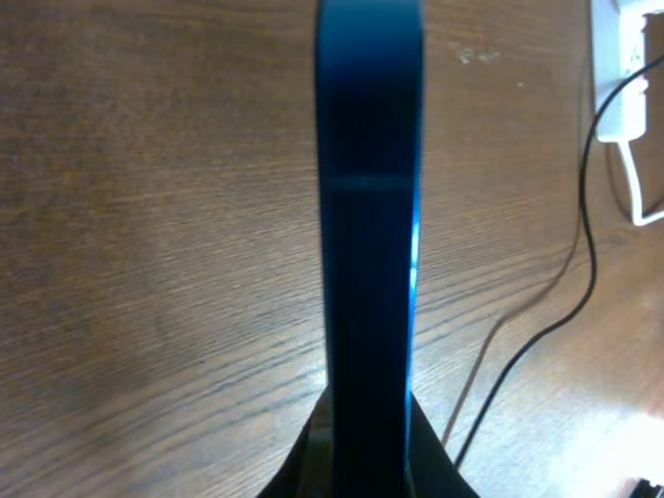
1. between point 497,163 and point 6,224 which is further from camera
point 497,163
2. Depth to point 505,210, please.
29.8 cm
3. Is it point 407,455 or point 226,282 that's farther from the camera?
point 226,282
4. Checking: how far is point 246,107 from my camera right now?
18.6 cm
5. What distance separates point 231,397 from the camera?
18.8 cm
